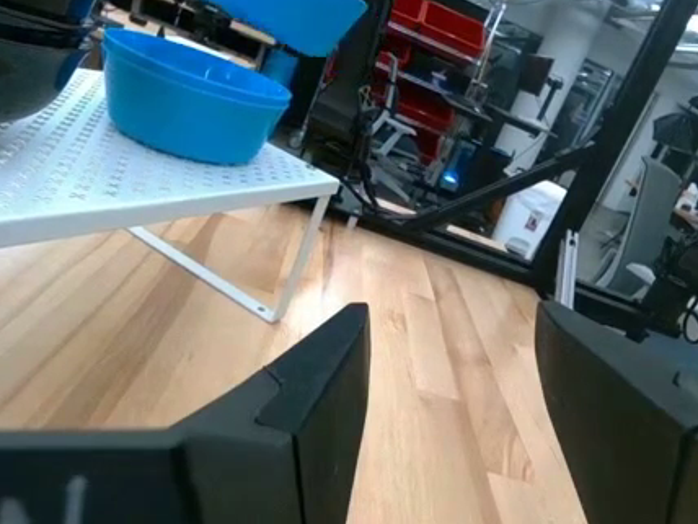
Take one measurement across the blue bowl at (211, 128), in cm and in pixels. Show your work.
Actual span ≈ 4.3 cm
Opposite edges: (170, 152), (192, 87)
Span in the image = sqrt((192 - 170)^2 + (152 - 87)^2) = 69 px
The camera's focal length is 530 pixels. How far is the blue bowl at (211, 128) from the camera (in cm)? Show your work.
Distance from the camera = focal length * actual span / span in the image = 530 * 4.3 / 69 = 33.0 cm
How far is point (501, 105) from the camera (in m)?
3.73
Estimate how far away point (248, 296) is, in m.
0.47
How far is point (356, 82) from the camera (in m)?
0.68
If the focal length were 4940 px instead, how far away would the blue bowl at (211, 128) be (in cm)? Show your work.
Distance from the camera = focal length * actual span / span in the image = 4940 * 4.3 / 69 = 307.9 cm
